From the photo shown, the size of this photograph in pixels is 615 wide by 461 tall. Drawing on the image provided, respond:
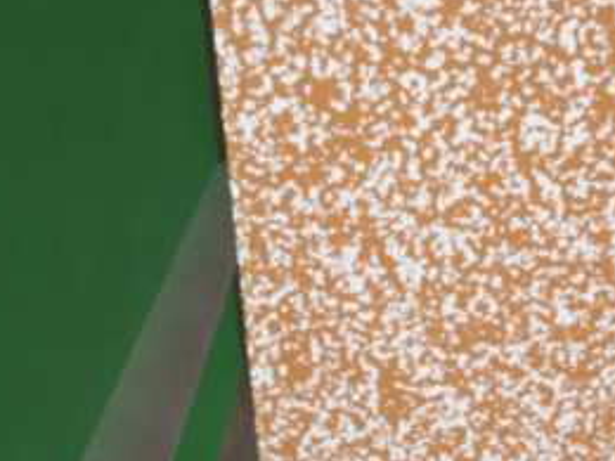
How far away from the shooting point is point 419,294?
13.7 centimetres

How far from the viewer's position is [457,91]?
122 millimetres

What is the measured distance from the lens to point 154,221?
0.833 m

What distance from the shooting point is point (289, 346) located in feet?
0.473

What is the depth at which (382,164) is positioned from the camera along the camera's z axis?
128mm
